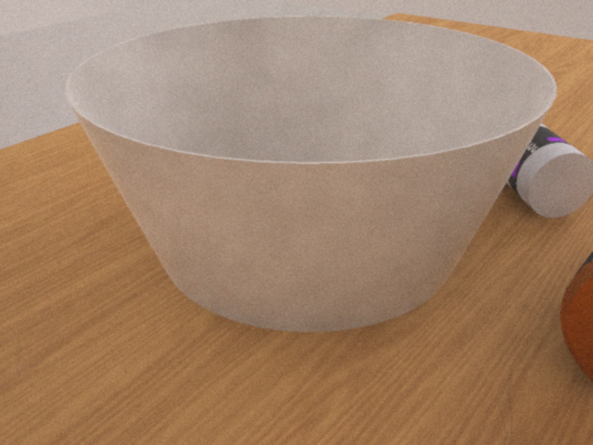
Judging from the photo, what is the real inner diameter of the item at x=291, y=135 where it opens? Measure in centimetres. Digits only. 22.7
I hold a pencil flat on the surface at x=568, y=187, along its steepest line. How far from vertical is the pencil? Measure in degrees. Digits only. 0
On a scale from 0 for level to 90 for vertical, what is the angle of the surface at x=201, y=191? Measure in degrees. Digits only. 72
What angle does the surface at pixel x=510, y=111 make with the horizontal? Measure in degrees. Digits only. 72
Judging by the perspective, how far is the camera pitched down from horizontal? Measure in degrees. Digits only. 30
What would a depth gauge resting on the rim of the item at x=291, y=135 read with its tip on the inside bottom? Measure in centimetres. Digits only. 9.3
